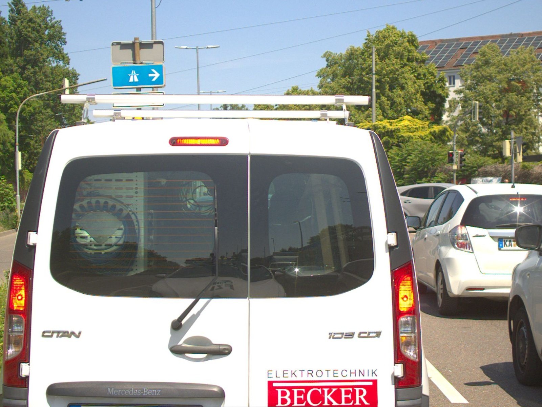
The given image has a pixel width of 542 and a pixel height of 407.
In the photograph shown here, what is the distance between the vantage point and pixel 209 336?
14.3 feet

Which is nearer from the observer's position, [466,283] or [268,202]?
[268,202]

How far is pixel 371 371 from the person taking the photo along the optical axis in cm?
441

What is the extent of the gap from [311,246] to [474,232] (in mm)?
7764

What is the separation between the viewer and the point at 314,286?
462 cm

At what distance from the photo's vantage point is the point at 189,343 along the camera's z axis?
4398 mm

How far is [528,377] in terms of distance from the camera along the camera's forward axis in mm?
8871

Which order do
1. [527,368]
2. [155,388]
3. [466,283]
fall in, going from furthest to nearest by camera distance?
[466,283]
[527,368]
[155,388]

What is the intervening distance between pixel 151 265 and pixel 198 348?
0.37 metres

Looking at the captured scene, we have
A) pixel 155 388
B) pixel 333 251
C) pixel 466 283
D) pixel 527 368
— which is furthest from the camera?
pixel 466 283

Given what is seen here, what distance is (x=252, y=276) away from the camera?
14.3 ft

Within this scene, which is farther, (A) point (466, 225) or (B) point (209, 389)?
(A) point (466, 225)

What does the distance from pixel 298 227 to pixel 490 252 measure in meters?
7.92

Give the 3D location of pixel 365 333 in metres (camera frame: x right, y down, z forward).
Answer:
(0.36, 0.50, 4.45)

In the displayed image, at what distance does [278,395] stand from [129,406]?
1.85 feet

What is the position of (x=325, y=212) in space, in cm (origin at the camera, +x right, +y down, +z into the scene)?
(22, 4, 475)

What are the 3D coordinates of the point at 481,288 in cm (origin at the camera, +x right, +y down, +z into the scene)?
(231, 92, 1275)

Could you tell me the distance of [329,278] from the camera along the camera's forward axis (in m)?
5.02

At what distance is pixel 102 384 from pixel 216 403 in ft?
1.44

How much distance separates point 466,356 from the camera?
1042 centimetres

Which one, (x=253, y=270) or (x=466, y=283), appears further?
(x=466, y=283)

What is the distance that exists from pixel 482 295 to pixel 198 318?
350 inches

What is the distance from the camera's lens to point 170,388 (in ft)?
14.5
